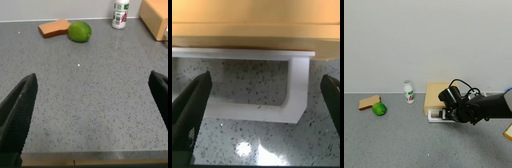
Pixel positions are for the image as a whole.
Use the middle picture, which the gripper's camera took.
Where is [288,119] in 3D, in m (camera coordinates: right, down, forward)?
(0.026, 0.028, 0.120)

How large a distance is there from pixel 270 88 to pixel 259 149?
68mm

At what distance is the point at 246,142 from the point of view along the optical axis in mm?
165

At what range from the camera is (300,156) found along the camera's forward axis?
16.1 cm

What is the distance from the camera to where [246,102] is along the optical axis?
0.166 meters

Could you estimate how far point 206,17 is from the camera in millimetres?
92

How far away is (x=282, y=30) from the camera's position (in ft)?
0.282

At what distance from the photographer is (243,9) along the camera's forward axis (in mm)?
91

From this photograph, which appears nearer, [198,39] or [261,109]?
[198,39]

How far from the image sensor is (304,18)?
8.8 cm

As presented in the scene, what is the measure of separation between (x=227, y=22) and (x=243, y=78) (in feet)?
0.268

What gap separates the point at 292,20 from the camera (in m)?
0.088

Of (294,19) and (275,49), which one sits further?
(275,49)

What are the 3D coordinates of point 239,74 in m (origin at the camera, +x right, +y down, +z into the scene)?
(-0.018, -0.011, 0.166)

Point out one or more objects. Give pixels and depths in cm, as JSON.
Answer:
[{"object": "handle", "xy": [223, 111], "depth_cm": 12.5}]

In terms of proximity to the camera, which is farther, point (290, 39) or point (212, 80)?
point (212, 80)

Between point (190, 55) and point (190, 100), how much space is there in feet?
0.208

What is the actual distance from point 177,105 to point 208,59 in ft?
0.295
